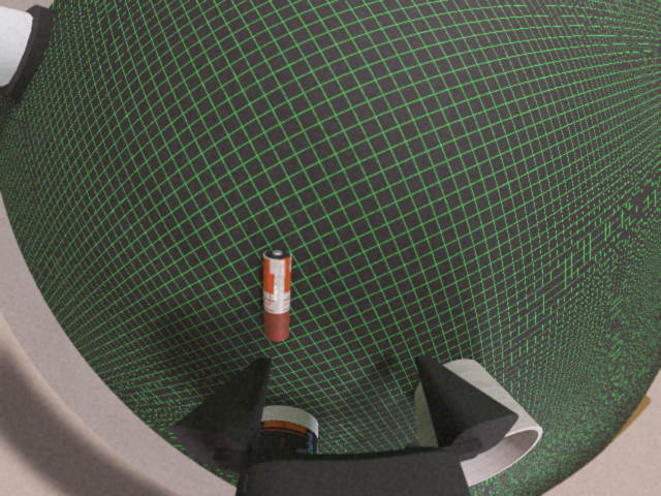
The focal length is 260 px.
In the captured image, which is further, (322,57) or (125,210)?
(125,210)

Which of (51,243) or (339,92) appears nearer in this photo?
(339,92)

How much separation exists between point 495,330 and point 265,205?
0.567ft

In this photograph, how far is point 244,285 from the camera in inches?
5.63

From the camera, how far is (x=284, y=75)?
10.7 cm

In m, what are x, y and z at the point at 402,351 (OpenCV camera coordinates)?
(0.047, 0.068, 0.160)

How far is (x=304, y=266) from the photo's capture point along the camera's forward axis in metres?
0.139

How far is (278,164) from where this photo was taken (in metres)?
0.122

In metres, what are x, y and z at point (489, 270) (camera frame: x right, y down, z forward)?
(0.097, 0.014, 0.141)

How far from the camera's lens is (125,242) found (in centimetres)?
13.4

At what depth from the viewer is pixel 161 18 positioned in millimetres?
89

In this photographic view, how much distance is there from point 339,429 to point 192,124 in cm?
24.6

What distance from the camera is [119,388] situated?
0.610ft

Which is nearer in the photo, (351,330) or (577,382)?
(351,330)

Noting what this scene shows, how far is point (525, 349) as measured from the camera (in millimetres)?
166

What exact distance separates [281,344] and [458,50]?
7.90 inches

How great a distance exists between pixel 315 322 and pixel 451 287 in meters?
0.084
